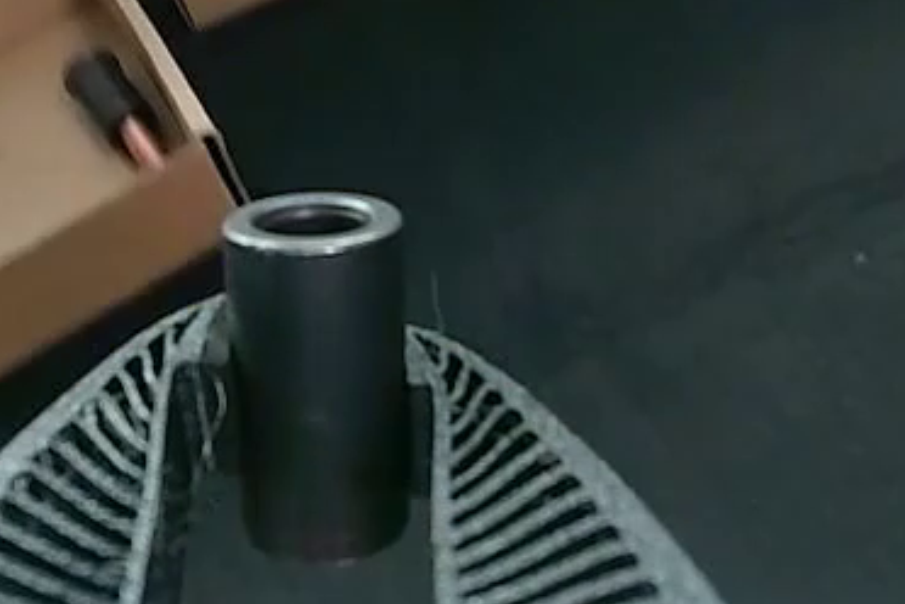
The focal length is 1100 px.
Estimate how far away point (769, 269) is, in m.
0.281
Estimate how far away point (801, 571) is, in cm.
23.1
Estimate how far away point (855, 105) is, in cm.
30.7
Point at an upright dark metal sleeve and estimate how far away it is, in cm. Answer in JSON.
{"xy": [312, 407], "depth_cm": 11.9}
